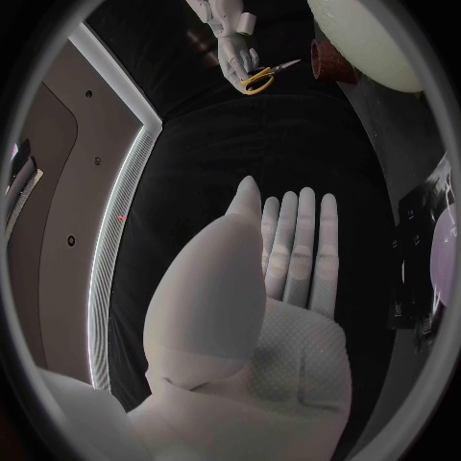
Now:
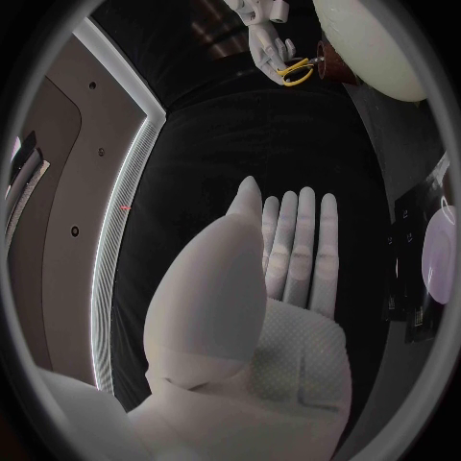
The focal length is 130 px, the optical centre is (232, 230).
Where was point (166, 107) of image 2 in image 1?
[162, 115]
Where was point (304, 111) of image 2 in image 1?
[300, 115]
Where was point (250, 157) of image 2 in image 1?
[245, 164]
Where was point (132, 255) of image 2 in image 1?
[128, 266]
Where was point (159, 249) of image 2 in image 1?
[156, 259]
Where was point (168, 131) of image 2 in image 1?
[164, 139]
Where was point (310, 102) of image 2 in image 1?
[305, 105]
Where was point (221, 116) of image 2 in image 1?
[216, 124]
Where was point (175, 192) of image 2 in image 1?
[171, 201]
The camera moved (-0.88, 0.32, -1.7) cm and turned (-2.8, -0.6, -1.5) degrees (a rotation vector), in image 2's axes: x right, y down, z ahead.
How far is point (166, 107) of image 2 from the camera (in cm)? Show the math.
Same point in image 1: (162, 115)
Lens distortion: too large to triangulate
Depth ≈ 123.9 cm
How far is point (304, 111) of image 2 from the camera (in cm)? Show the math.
Same point in image 1: (300, 115)
Lens distortion: too large to triangulate
Depth ≈ 58.3 cm
